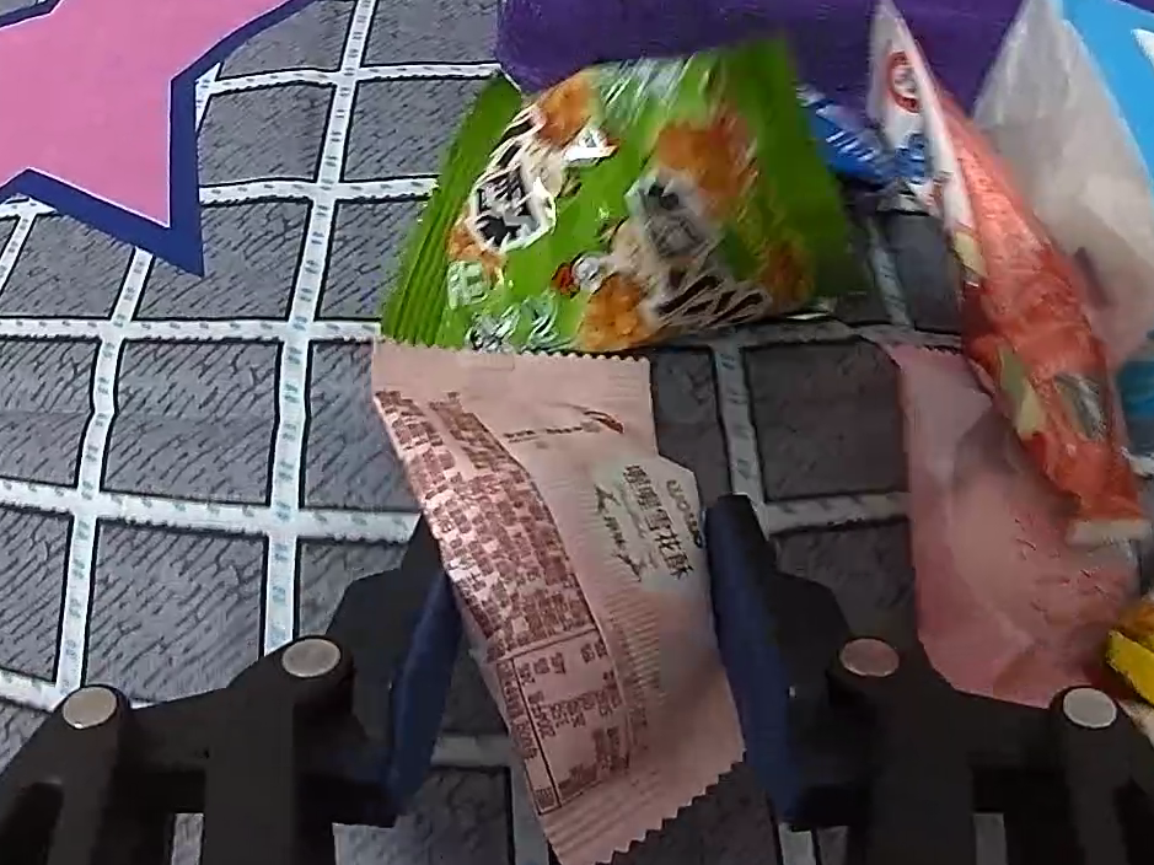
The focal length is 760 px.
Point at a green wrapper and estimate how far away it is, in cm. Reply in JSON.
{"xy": [637, 204], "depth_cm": 11.9}
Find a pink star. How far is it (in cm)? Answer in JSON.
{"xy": [70, 98], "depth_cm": 17.5}
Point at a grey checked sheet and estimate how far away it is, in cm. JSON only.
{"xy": [57, 458], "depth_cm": 12.2}
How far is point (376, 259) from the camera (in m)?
0.153
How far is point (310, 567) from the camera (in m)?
0.119
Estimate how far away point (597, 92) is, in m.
0.120
